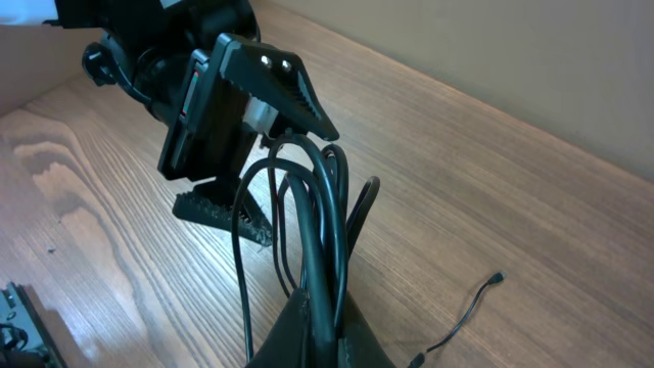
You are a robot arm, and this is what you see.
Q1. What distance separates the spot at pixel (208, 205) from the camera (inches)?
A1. Depth: 10.0 in.

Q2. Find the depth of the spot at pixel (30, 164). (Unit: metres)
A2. Approximately 0.594 m.

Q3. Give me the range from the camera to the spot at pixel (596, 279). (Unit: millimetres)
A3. Roughly 428 mm.

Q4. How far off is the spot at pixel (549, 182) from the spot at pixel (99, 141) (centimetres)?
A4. I get 78.1 cm.

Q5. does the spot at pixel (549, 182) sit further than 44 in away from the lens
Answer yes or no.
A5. No

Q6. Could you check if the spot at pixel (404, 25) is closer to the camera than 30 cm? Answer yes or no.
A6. No

